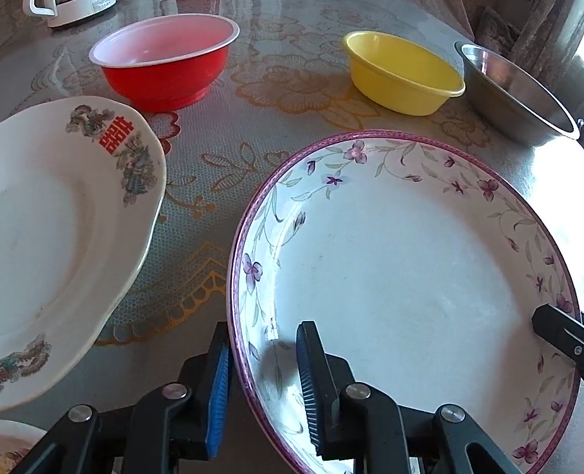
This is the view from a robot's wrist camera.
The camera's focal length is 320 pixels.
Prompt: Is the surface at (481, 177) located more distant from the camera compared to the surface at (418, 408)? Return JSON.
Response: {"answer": true}

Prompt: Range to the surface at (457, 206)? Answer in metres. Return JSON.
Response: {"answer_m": 0.182}

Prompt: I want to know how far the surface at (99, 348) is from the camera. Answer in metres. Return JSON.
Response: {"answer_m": 0.116}

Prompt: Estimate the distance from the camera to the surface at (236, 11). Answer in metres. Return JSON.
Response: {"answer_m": 0.368}

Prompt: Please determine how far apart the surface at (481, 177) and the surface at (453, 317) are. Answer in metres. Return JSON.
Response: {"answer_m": 0.097}

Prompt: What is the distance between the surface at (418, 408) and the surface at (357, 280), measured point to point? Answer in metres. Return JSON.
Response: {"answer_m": 0.068}

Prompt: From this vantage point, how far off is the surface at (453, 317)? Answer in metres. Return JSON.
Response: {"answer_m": 0.144}

